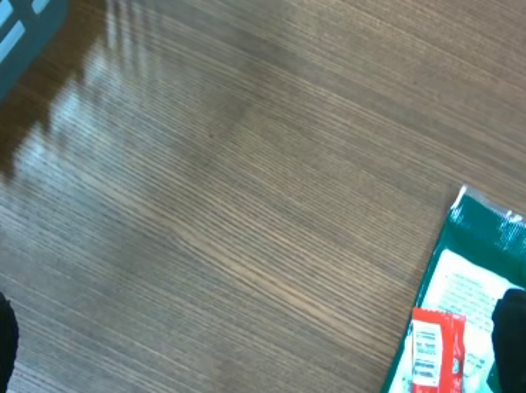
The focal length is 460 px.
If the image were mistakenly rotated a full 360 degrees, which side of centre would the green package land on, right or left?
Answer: right
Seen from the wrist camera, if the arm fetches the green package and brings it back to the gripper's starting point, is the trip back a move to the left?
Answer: yes
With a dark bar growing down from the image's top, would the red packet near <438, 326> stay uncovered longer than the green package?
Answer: yes
